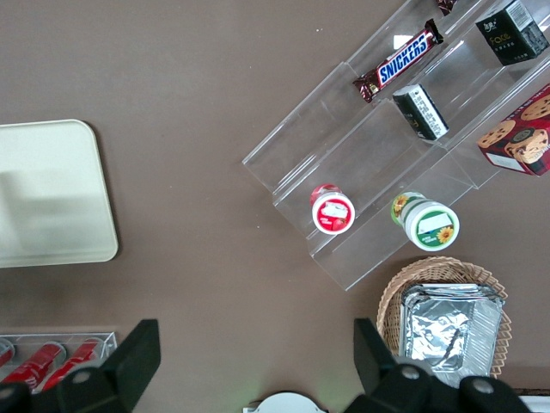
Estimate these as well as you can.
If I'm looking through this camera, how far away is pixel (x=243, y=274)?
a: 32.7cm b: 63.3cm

b

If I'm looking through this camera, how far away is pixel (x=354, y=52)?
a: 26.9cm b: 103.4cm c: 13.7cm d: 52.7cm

d

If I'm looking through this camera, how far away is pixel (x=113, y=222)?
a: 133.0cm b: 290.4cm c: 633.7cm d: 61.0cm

d

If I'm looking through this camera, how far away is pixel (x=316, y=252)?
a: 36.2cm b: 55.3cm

b

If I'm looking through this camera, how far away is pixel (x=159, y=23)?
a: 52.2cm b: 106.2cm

a

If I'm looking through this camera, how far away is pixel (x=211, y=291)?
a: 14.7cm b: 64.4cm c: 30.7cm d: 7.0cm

b

